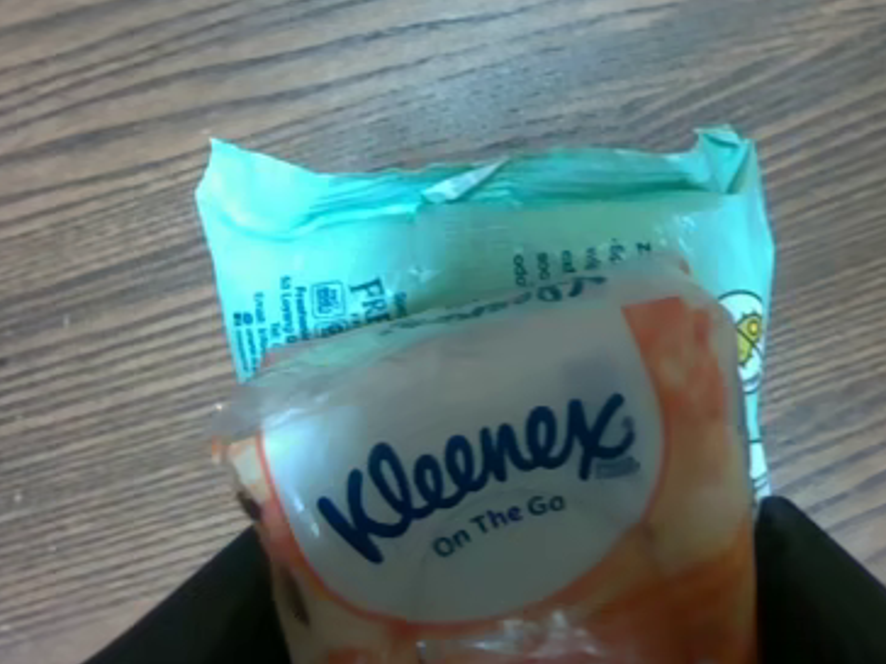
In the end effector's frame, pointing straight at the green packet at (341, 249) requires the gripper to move up.
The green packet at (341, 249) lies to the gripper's left.
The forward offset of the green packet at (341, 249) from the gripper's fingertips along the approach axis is 2.1 centimeters.
